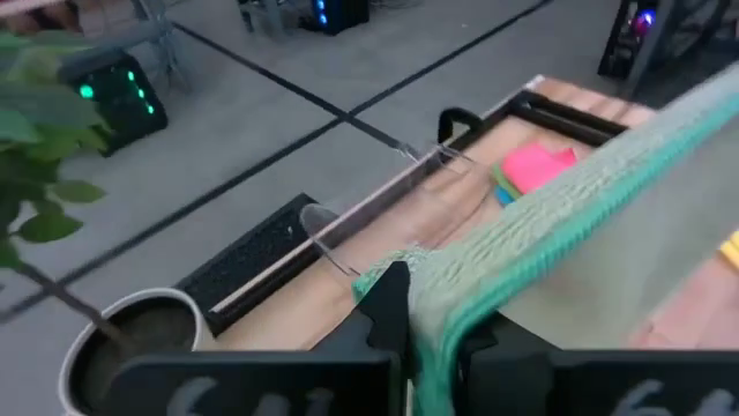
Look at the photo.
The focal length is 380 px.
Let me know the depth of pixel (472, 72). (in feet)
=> about 8.5 feet
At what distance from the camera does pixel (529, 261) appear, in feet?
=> about 0.3 feet
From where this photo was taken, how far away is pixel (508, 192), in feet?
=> about 2.1 feet
